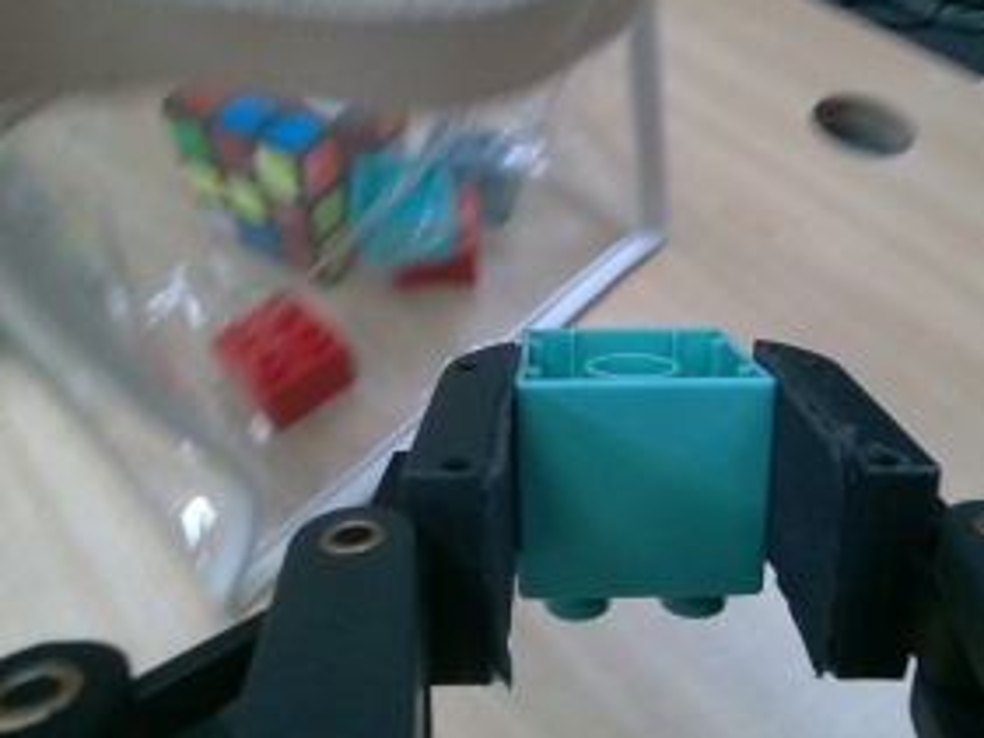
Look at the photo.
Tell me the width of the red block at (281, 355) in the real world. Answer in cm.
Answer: About 3.2 cm
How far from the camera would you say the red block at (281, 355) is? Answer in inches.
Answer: About 9.1 in
